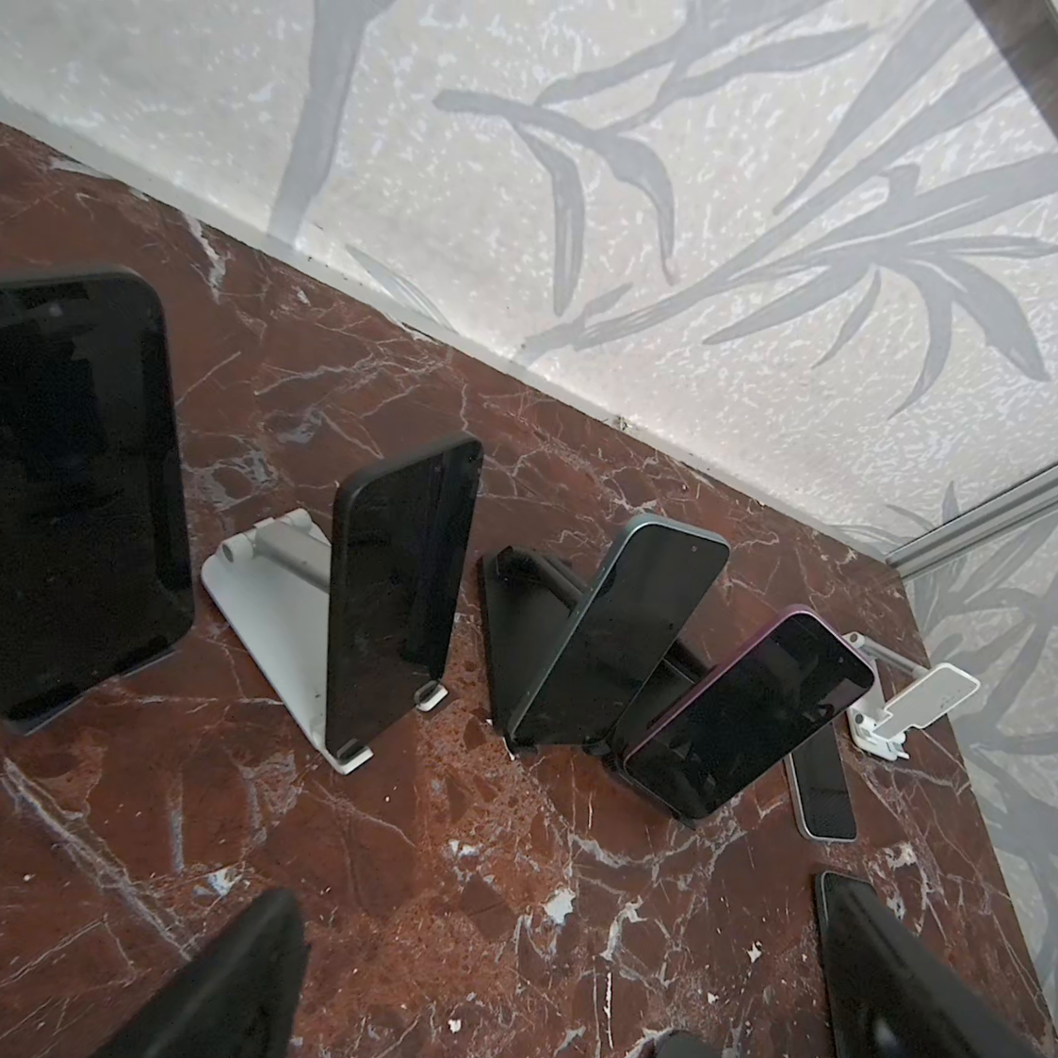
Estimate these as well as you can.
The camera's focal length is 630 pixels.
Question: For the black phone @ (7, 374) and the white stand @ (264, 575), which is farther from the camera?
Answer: white stand

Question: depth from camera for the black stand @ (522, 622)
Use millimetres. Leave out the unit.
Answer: 415

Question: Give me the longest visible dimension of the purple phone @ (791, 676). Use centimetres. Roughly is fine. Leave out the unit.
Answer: 15

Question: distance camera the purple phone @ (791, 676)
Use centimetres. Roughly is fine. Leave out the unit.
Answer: 36

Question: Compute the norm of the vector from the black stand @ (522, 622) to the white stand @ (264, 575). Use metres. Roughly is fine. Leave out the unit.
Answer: 0.16

